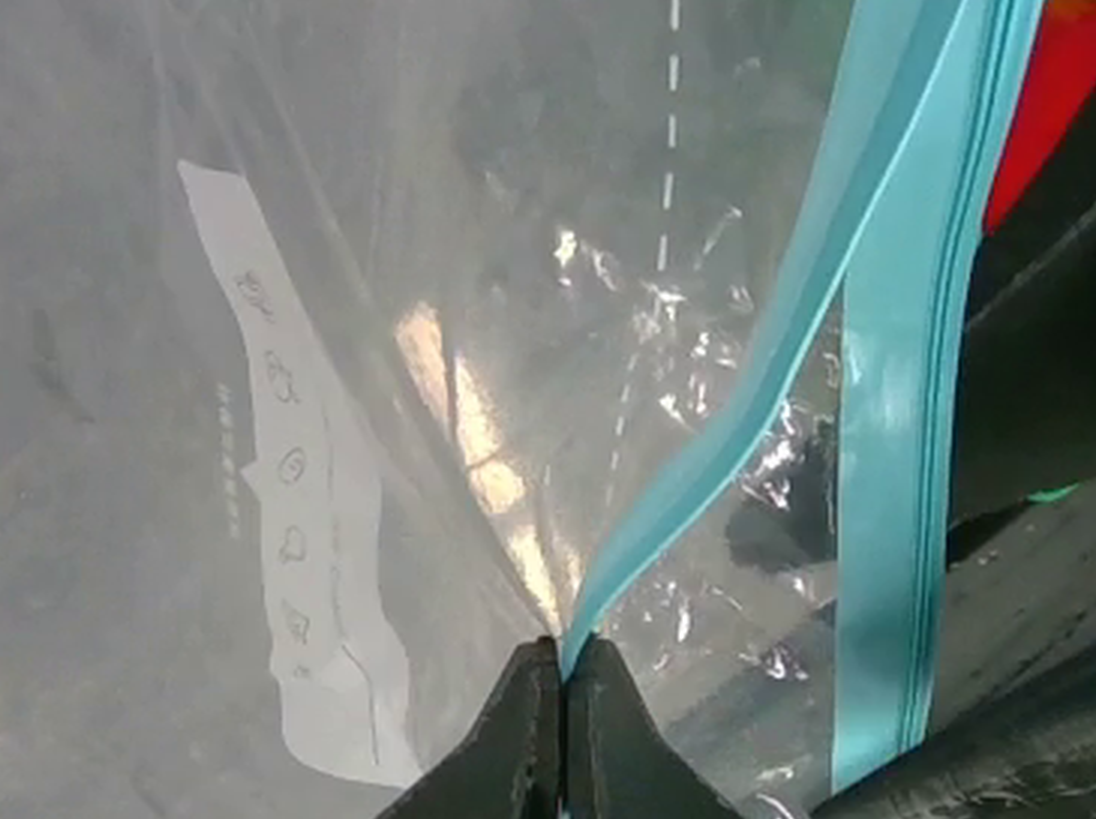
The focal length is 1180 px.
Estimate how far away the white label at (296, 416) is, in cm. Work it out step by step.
True size ≈ 16.8 cm
Opposite edges: (257, 201), (363, 782)
Apparent size = √((363 - 257)² + (782 - 201)²) = 591 px
Depth = focal length × true size / apparent size = 1180 × 16.8 / 591 = 33.5 cm
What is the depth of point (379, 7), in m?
0.303
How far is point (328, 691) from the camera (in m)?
0.339
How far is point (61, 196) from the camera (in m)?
0.279
